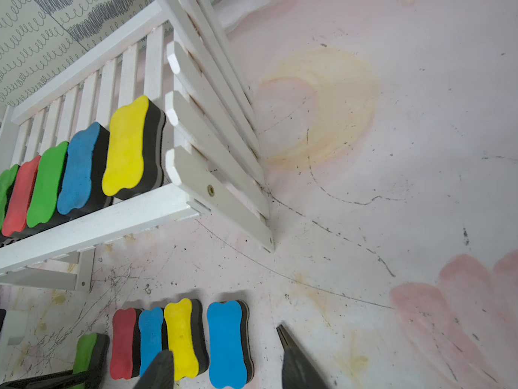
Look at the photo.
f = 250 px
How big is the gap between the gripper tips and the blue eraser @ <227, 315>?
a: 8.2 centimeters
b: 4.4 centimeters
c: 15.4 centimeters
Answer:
c
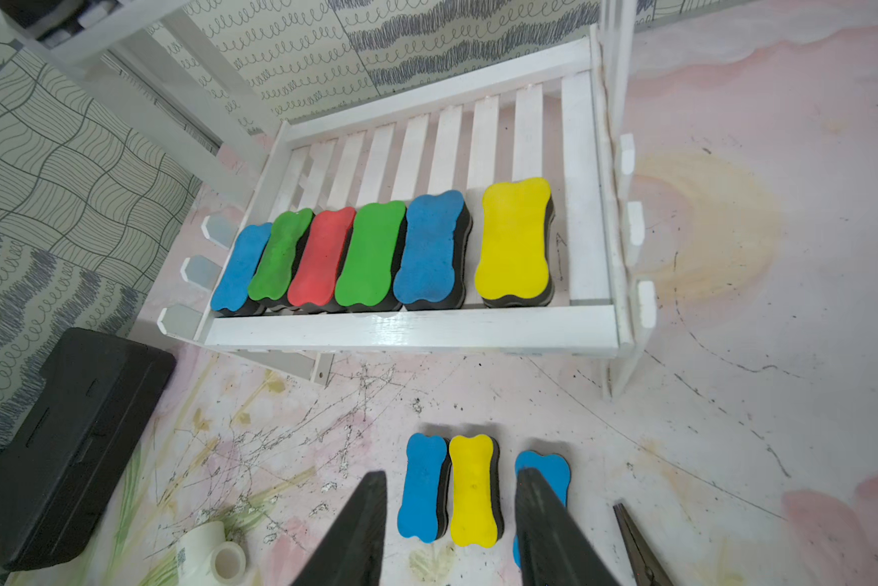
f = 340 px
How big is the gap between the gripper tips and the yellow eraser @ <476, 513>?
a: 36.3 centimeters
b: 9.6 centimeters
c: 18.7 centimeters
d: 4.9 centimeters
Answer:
c
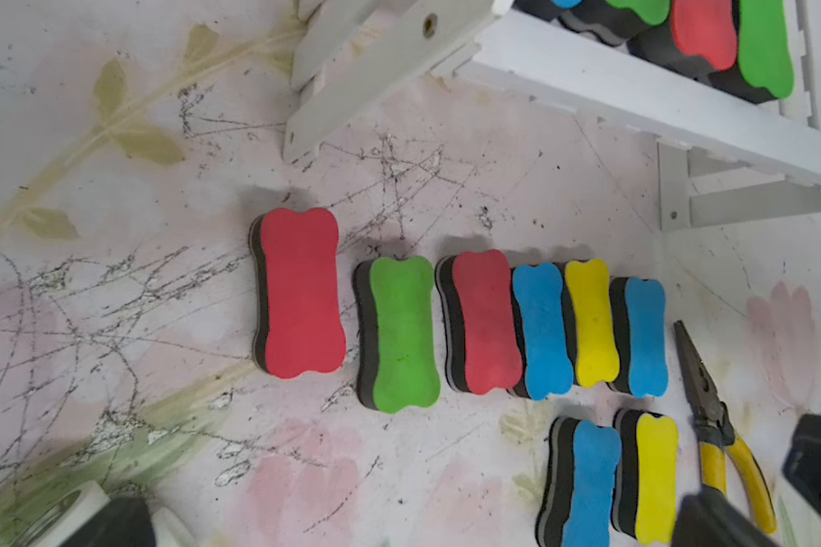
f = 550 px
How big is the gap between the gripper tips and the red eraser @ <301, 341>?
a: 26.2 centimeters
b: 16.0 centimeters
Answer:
b
